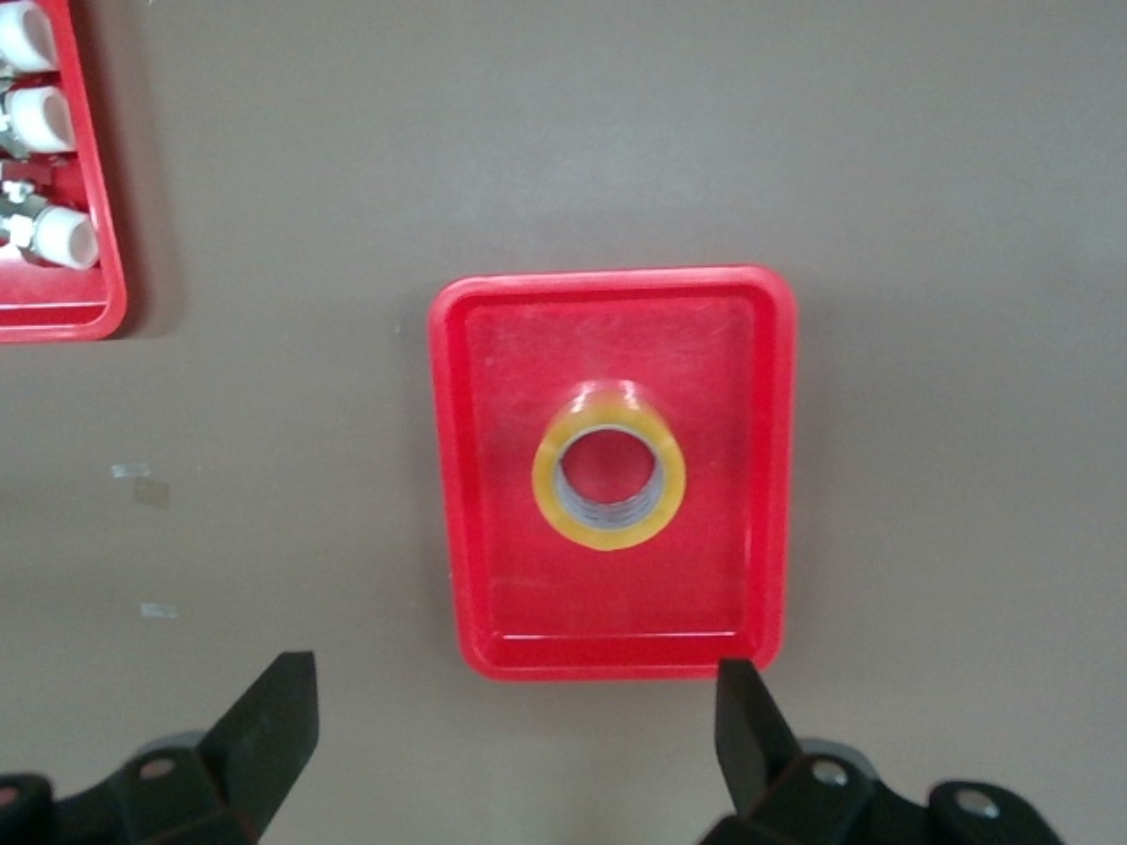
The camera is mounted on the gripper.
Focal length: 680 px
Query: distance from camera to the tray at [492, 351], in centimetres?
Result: 52.7
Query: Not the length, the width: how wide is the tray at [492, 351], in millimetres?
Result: 267
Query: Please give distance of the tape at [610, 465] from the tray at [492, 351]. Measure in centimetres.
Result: 13.0
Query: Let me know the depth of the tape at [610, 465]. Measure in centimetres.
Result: 54.8
